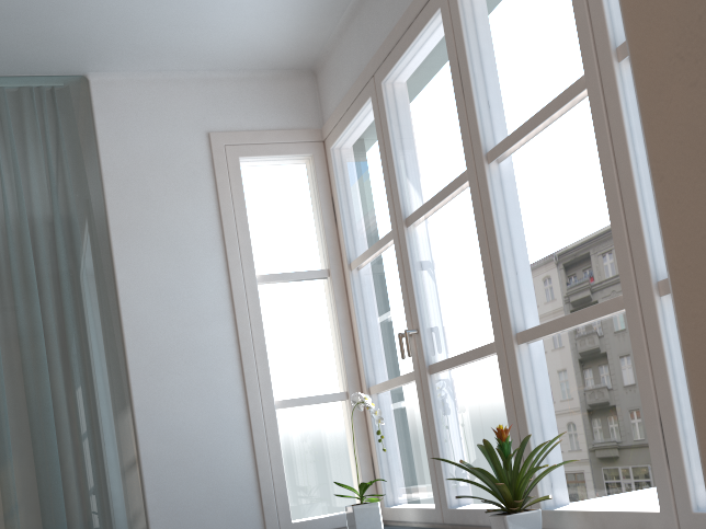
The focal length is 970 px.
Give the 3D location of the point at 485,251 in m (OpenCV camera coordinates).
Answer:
(0.39, -0.04, 2.87)

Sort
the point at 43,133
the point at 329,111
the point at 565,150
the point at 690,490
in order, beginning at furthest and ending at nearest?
the point at 565,150 → the point at 329,111 → the point at 43,133 → the point at 690,490

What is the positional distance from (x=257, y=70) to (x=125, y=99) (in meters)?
0.57

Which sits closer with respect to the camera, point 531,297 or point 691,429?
point 691,429

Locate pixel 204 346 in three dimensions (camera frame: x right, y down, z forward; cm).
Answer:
(-60, 33, 393)

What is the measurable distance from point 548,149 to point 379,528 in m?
23.6

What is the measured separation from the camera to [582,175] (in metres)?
25.9

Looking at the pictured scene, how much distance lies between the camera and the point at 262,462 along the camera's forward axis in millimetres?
3878

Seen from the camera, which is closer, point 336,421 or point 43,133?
point 43,133

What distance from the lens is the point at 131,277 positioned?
3913 millimetres

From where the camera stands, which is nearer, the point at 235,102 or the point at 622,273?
the point at 622,273

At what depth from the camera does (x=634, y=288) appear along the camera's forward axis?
216 cm

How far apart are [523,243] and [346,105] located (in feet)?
101

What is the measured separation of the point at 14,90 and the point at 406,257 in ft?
5.64

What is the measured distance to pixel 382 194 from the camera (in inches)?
1086

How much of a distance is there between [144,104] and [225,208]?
1.74 ft

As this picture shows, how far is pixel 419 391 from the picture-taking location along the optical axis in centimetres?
345

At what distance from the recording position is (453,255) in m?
27.1

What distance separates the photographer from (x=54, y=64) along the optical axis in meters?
3.92

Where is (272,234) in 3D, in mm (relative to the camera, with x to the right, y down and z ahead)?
(-2619, -936, 32068)

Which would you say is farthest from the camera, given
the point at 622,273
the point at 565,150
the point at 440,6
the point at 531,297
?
the point at 531,297

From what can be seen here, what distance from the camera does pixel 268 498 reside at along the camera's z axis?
3850 millimetres

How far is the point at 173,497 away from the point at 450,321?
23571 millimetres
